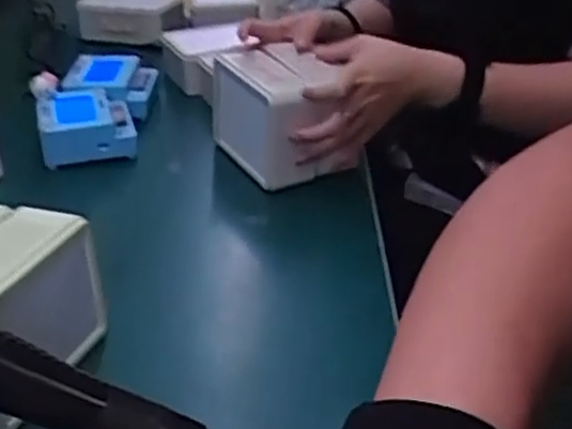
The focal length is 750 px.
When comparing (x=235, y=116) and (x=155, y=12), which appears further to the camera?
(x=155, y=12)

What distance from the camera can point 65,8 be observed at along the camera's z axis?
3.620 ft

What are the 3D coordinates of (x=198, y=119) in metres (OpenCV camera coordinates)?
(-0.104, -0.112, 0.890)

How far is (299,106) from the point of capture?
69.3 cm

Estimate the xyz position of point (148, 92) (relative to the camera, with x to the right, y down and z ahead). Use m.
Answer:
(-0.165, -0.146, 0.902)

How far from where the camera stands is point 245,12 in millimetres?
1094

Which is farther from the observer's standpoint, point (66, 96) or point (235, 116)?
point (66, 96)

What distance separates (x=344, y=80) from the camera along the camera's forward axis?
2.323ft

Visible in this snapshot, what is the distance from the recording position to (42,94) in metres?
0.821

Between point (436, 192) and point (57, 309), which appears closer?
point (57, 309)

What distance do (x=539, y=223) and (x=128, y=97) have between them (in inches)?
25.15

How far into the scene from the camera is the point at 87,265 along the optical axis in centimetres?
53.5

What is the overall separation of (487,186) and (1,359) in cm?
26.4

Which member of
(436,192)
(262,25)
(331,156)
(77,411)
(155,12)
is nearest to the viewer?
(77,411)

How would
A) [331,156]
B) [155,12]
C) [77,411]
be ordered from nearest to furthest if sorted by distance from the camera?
[77,411], [331,156], [155,12]

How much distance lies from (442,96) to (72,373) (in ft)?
1.592

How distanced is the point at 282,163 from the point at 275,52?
0.146 m

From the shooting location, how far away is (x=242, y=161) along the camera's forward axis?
783 millimetres

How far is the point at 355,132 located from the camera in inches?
28.27

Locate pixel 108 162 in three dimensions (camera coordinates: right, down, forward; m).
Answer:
(-0.188, -0.055, 0.796)

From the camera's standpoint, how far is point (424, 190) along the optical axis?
979 millimetres

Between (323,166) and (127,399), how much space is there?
15.30 inches

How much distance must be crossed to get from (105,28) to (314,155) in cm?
54.9
